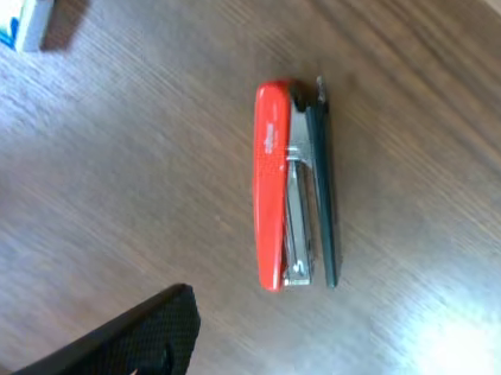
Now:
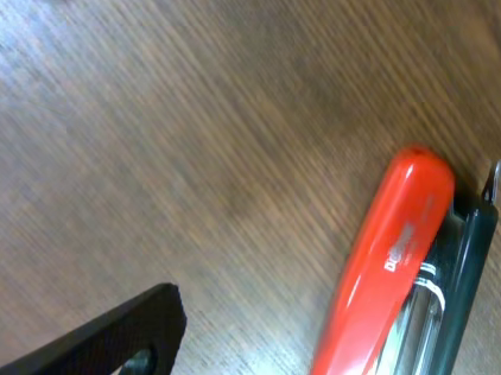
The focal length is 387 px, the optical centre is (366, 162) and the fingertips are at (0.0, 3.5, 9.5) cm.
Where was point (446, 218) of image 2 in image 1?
[291, 116]
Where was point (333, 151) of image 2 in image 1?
[236, 97]
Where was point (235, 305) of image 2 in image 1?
[215, 204]
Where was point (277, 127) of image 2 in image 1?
[201, 90]
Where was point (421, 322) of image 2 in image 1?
[304, 181]
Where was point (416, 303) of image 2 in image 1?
[296, 171]
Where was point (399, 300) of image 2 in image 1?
[282, 172]
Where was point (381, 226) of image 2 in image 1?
[257, 130]
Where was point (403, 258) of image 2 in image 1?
[273, 144]
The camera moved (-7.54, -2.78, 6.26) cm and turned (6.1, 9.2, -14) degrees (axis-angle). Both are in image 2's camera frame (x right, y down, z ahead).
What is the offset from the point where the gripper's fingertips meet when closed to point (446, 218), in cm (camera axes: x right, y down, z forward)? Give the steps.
Same point in image 1: (291, 116)
Lens distortion: small
Corrected for the turn = (291, 116) rotated by (-6.1, -9.2, 14) degrees = (235, 131)
Parallax in x = 235 - 446 = -211 px
Pixels from centre = 235 - 366 = -131 px
Depth = (focal length * move right - pixels from centre * move ahead) / parallax = (387 * (-7.54) - (-131) * 6.26) / (-211) = (-2917.98 - (-820.06)) / (-211) = -2097.92 / (-211) = 9.9 cm
Right of the camera = (x - centre x) * depth / focal length = (446 - 366) * 9.9 / 387 = 2.0 cm
Down from the camera = (y - centre y) * depth / focal length = (218 - 162) * 9.9 / 387 = 1.4 cm
Offset = (right, down, depth) - fingertips = (2.0, 1.4, 9.9) - (0.0, 3.5, 9.5) = (2.0, -2.1, 0.4) cm
Would the fingertips close on that exact spot? maybe
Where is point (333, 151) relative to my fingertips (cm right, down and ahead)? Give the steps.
Same point in image 1: (236, 97)
Lens distortion: small
Corrected for the turn = (236, 97) rotated by (-6.1, -9.2, 14) degrees = (182, 97)
Parallax in x = 182 - 333 = -151 px
Pixels from centre = 182 - 366 = -184 px
Depth = (focal length * move right - pixels from centre * move ahead) / parallax = (387 * (-7.54) - (-184) * 6.26) / (-151) = (-2917.98 - (-1151.84)) / (-151) = -1766.14 / (-151) = 11.7 cm
Right of the camera = (x - centre x) * depth / focal length = (333 - 366) * 11.7 / 387 = -1.0 cm
Down from the camera = (y - centre y) * depth / focal length = (151 - 162) * 11.7 / 387 = -0.3 cm
Offset = (right, down, depth) - fingertips = (-1.0, -0.3, 11.7) - (0.0, 3.5, 9.5) = (-1.0, -3.8, 2.2) cm
Would the fingertips close on that exact spot? no
